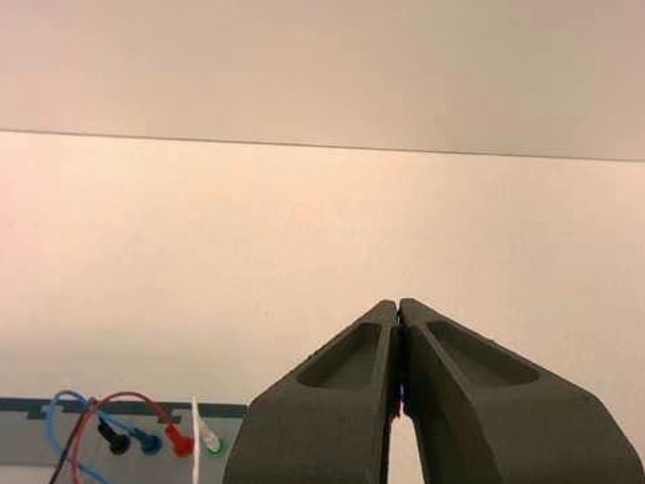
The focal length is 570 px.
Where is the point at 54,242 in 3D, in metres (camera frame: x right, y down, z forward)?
(-0.304, 0.000, 0.671)

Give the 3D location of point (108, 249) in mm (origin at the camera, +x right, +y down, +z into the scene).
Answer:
(-236, 7, 653)

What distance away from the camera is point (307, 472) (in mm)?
71

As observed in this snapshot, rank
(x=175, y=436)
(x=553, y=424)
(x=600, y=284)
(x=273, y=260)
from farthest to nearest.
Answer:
(x=273, y=260)
(x=600, y=284)
(x=175, y=436)
(x=553, y=424)

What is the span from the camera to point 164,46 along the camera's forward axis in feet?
2.15

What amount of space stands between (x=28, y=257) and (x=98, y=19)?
27.9 centimetres

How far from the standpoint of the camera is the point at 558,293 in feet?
1.75

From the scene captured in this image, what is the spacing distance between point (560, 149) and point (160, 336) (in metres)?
0.48

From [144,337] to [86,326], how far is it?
2.61 inches

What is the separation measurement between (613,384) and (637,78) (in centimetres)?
31.5

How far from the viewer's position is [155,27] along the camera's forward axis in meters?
0.64

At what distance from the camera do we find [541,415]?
0.253 ft

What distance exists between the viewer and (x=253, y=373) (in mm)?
529

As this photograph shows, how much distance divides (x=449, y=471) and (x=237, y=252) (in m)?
0.54

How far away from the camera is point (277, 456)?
7.3 centimetres

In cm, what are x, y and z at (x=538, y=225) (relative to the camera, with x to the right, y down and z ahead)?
(23.1, -1.8, 58.8)

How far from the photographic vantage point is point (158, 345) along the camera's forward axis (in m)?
0.56

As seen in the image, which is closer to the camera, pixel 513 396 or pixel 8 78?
pixel 513 396

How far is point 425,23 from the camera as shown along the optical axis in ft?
1.85

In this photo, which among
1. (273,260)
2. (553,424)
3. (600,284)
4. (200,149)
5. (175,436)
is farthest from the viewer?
(200,149)

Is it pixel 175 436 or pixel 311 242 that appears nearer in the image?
pixel 175 436

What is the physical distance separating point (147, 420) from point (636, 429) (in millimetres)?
378
